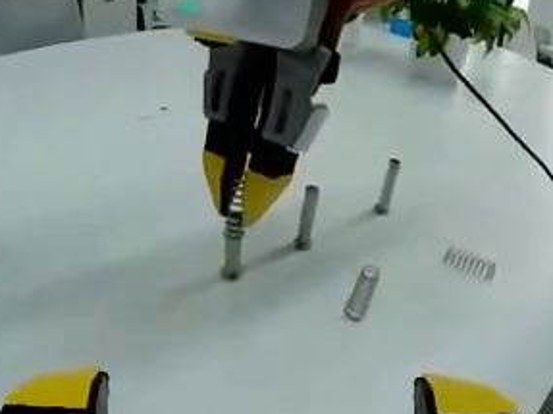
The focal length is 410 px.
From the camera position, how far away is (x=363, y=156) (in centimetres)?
52.0

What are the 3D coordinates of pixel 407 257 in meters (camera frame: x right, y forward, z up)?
(0.122, 0.363, -0.047)

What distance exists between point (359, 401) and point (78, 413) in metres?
0.204

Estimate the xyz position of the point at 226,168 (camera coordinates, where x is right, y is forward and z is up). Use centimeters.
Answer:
(-3.4, 27.2, 2.6)

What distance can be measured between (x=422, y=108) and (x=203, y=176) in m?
0.477

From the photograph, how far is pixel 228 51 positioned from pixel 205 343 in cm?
19.5

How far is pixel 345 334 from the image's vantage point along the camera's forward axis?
0.931ft

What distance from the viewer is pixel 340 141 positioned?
0.551m

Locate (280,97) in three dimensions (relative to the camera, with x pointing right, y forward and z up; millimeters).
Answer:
(2, 234, 65)

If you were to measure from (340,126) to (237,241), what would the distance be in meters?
0.354

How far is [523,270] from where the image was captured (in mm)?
357

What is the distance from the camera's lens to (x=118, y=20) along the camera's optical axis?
8.653ft

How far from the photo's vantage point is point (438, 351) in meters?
0.274

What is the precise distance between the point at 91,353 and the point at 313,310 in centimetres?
16.4

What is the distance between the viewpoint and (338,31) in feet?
0.712

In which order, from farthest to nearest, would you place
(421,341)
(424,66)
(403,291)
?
1. (424,66)
2. (403,291)
3. (421,341)

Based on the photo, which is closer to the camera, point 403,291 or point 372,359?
point 372,359

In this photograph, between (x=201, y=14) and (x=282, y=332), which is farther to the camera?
(x=282, y=332)

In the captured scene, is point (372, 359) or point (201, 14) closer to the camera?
point (201, 14)

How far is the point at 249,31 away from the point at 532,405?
31.0 cm

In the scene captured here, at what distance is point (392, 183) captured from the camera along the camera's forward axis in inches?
15.61

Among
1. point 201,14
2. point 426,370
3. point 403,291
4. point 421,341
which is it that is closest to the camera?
point 201,14

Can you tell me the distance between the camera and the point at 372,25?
5.091ft
